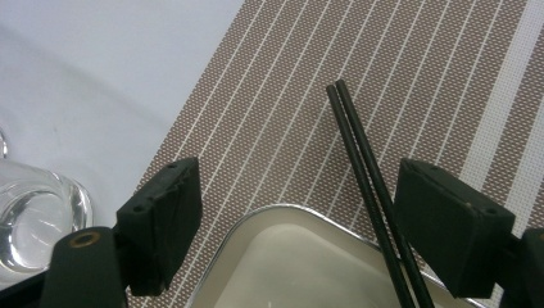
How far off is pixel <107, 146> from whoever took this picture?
0.167 metres

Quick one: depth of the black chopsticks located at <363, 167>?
0.142 metres

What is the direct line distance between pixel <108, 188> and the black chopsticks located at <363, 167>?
0.143 metres

